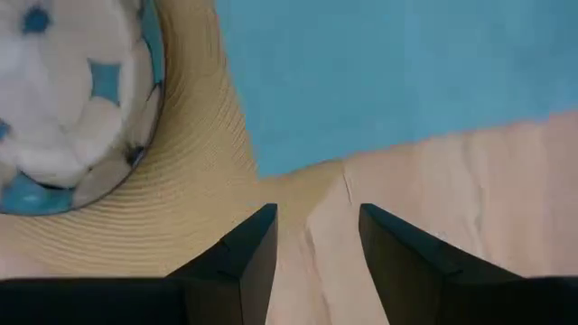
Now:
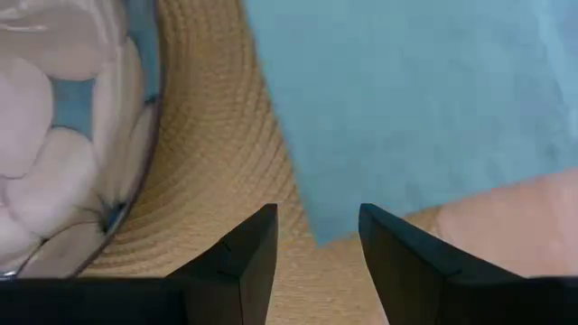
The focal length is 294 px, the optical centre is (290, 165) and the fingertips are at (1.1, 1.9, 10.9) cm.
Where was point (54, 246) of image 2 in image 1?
[97, 172]
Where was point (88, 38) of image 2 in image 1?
[114, 36]
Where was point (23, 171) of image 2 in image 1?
[74, 123]
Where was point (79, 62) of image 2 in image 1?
[109, 52]
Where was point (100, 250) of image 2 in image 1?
[127, 177]
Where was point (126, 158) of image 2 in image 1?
[143, 119]
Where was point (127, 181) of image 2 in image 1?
[145, 131]
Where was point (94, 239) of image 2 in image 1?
[123, 170]
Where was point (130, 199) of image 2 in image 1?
[146, 145]
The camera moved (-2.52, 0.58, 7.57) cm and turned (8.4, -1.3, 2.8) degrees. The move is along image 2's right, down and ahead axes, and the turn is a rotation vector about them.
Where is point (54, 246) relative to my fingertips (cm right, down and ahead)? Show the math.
Match in image 1: (97, 172)
Lens distortion: small
Without the rotation = (97, 172) rotated by (-8.4, 1.3, -2.8) degrees = (105, 225)
Parallax in x = 105 − 54 = 51 px
Pixels from centre = 105 − 290 = -185 px
Depth = (focal length × move right − pixels from centre × move ahead) / parallax = (294 × (-2.52) − (-185) × 7.57) / 51 = (-740.88 − (-1400.45)) / 51 = 659.57 / 51 = 12.9 cm
Right of the camera ≈ -10.5 cm
Down from the camera ≈ 3.6 cm
Offset = (right, down, depth) − fingertips = (-10.5, 3.6, 12.9) − (1.1, 1.9, 10.9) = (-11.6, 1.7, 2.0) cm
Would the fingertips close on that exact spot? no
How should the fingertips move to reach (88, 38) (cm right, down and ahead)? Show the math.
Match in image 1: (114, 36)
Lens distortion: small
Without the rotation = (114, 36) rotated by (-8.4, 1.3, -2.8) degrees = (126, 94)
Parallax in y = 94 − 38 = 56 px
Pixels from centre = 94 − 165 = -71 px
Depth = (focal length × move down − pixels from centre × move ahead) / parallax = (294 × 0.58 − (-71) × 7.57) / 56 = (170.52 − (-537.47)) / 56 = 707.99 / 56 = 12.6 cm
Right of the camera ≈ -8.8 cm
Down from the camera ≈ -5.5 cm
Offset = (right, down, depth) − fingertips = (-8.8, -5.5, 12.6) − (1.1, 1.9, 10.9) = (-9.9, -7.4, 1.7) cm
Would the fingertips close on that exact spot? no
